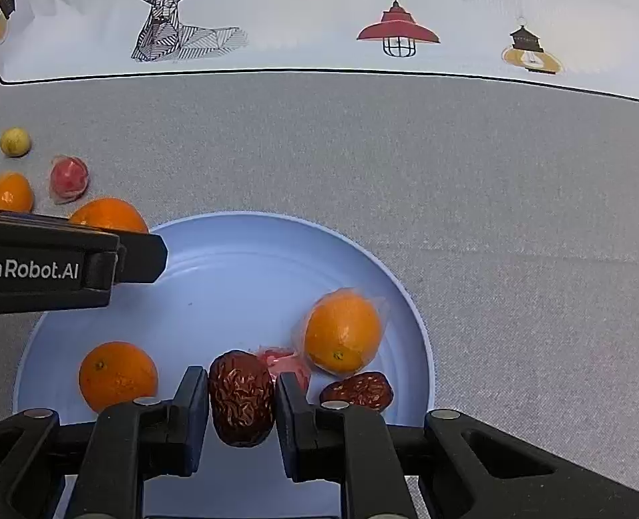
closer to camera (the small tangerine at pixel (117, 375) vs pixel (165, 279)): The small tangerine at pixel (117, 375)
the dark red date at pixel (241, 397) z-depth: 13 centimeters
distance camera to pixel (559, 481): 7 centimeters
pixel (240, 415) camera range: 13 centimeters
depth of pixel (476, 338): 25 centimeters
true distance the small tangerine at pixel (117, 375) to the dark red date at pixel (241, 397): 10 centimeters
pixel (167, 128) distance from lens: 38 centimeters
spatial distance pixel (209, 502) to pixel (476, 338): 15 centimeters
